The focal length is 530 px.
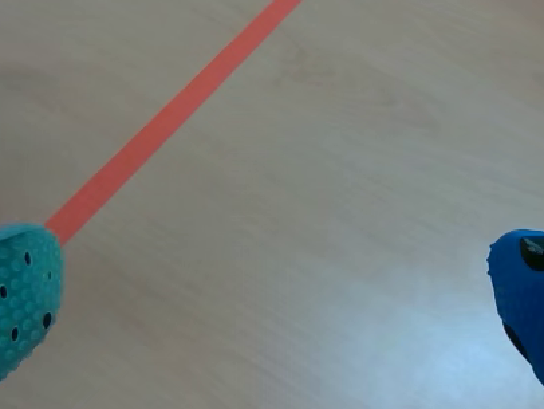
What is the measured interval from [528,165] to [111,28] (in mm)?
346

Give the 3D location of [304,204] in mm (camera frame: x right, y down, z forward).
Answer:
(23, 0, 355)

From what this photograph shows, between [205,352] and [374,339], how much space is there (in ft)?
0.322

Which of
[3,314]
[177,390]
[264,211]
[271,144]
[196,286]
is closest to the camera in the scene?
[3,314]

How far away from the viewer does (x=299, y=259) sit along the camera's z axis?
0.332 m

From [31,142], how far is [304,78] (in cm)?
20.3

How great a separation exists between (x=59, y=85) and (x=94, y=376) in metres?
0.225

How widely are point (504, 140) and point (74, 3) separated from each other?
36.8cm

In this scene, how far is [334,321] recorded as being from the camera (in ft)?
1.016

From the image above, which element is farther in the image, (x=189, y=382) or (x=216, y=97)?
(x=216, y=97)

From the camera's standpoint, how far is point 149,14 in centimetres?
45.7

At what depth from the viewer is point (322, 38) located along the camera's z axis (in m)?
0.448

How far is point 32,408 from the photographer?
281 millimetres

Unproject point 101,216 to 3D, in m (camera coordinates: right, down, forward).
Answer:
(-0.108, 0.008, 0.347)

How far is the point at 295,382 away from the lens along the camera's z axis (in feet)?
0.949

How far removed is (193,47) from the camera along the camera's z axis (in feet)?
1.431

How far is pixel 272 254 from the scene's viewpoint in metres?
0.334

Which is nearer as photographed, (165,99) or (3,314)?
(3,314)

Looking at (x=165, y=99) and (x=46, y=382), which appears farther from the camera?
(x=165, y=99)

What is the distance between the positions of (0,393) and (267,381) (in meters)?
0.141

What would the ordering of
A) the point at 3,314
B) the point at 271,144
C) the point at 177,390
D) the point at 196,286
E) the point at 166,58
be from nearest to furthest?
1. the point at 3,314
2. the point at 177,390
3. the point at 196,286
4. the point at 271,144
5. the point at 166,58

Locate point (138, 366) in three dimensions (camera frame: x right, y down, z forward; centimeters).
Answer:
(-7.3, 9.0, 29.4)

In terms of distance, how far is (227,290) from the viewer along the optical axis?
1.049 ft
